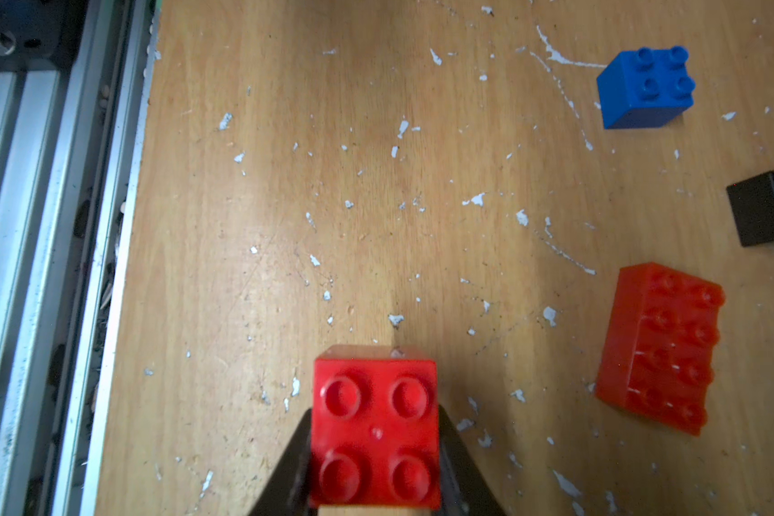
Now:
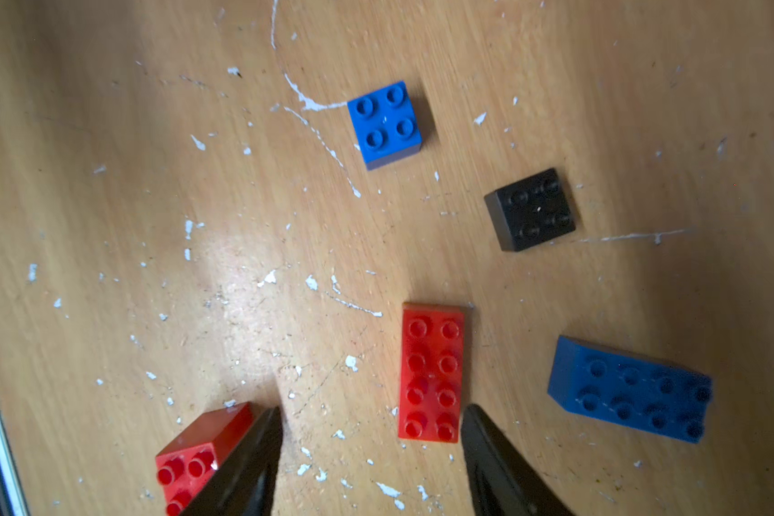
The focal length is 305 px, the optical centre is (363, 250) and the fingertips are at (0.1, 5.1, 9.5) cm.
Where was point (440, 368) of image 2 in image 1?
[687, 338]
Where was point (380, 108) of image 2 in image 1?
[657, 65]
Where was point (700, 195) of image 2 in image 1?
out of view
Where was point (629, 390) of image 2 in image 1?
out of view
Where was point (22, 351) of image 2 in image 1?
[181, 193]
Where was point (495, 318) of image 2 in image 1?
[725, 316]
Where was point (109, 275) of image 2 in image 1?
[304, 147]
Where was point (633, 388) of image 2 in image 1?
out of view
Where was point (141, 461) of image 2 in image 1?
[269, 353]
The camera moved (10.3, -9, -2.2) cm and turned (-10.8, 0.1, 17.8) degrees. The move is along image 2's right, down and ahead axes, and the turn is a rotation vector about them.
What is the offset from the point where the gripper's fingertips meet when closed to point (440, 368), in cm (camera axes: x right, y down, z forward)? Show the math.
Same point in image 1: (687, 338)
Lens distortion: small
Without the rotation = (687, 338) rotated by (10.8, -0.1, -17.8) degrees = (687, 178)
Parallax in x = 687 - 440 = 247 px
Pixels from centre = 687 - 363 = 324 px
Depth = (focal length · move right - pixels from centre · move ahead) / parallax = (305 · 10.3 - 324 · (-2.2)) / 247 = (3141.5 - (-712.8)) / 247 = 3854.3 / 247 = 15.6 cm
Right of the camera ≈ 3.9 cm
Down from the camera ≈ 5.6 cm
From the fingertips = (right, down, depth) - fingertips = (3.9, 5.6, 15.6) - (0.1, 5.1, 9.5) = (3.8, 0.5, 6.1) cm
Between the fingers? no
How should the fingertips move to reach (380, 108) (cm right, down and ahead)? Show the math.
Same point in image 1: (657, 65)
Lens distortion: small
Without the rotation = (657, 65) rotated by (10.8, -0.1, -17.8) degrees = (617, -127)
Parallax in x = 617 - 380 = 237 px
Pixels from centre = 617 - 363 = 254 px
Depth = (focal length · move right - pixels from centre · move ahead) / parallax = (305 · 10.3 - 254 · (-2.2)) / 237 = (3141.5 - (-558.8)) / 237 = 3700.3 / 237 = 15.6 cm
Right of the camera ≈ 0.9 cm
Down from the camera ≈ -6.7 cm
From the fingertips = (right, down, depth) - fingertips = (0.9, -6.7, 15.6) - (0.1, 5.1, 9.5) = (0.8, -11.8, 6.1) cm
Between the fingers? no
